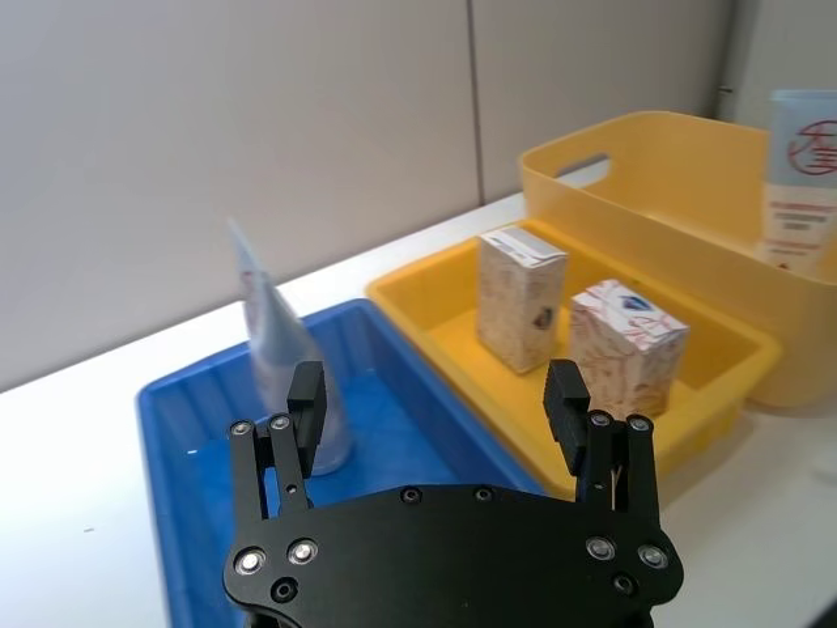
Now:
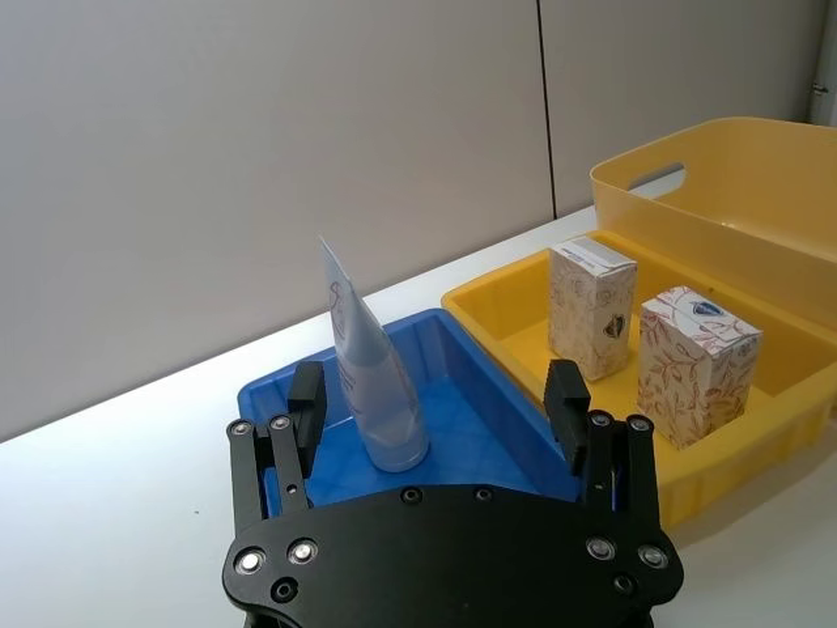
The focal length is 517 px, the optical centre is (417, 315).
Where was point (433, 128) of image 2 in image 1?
[358, 106]
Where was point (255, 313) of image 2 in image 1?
[160, 301]
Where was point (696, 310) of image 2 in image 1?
[625, 305]
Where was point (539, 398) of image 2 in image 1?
[469, 396]
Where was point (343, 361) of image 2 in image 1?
[257, 358]
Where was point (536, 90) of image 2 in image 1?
[465, 72]
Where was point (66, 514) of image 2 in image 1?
out of view
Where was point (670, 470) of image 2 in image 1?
hidden
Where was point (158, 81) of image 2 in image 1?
[29, 27]
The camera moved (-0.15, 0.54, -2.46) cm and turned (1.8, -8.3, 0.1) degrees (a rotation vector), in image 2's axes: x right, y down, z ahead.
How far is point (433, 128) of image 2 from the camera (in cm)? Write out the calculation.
Same point in image 1: (358, 106)
Lens distortion: small
Corrected for the turn = (358, 106) rotated by (-1.8, 8.3, -0.1) degrees = (433, 126)
Shift in y = 126 - 128 = -2 px, too small to triangulate
Estimated depth: about 55.2 cm
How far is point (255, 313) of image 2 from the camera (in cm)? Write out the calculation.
Same point in image 1: (160, 301)
Lens distortion: small
Corrected for the turn = (160, 301) rotated by (-1.8, 8.3, -0.1) degrees = (248, 318)
Shift in x = 248 - 255 = -7 px, too small to triangulate
Estimated depth: about 55.7 cm
